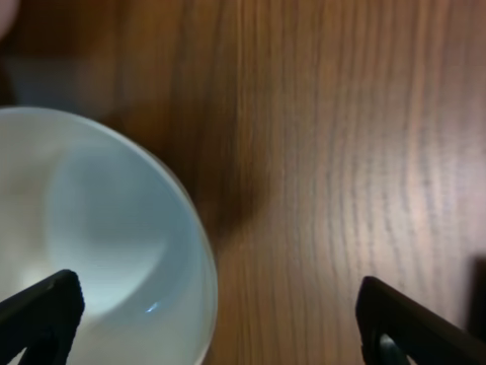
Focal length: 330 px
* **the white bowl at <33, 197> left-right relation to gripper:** Left
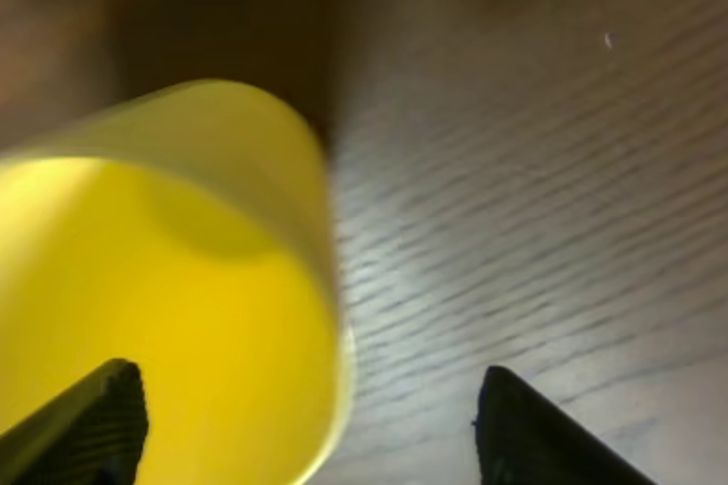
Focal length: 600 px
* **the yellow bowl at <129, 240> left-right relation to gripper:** Left
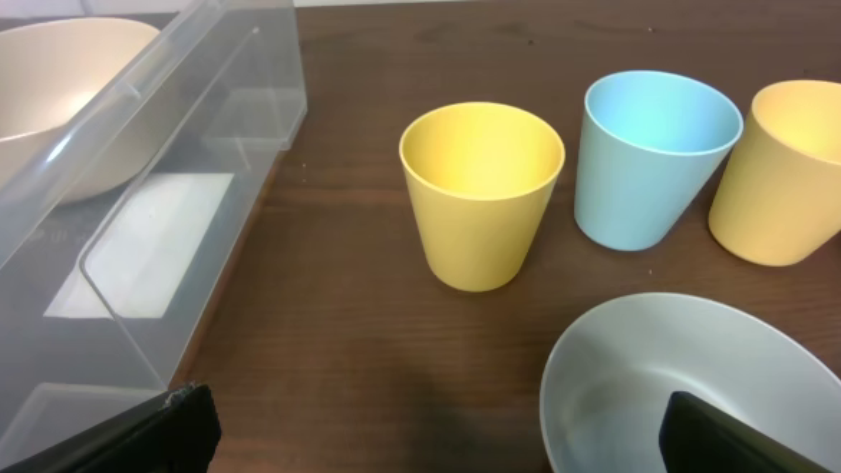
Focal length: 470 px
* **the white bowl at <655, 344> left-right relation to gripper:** Right
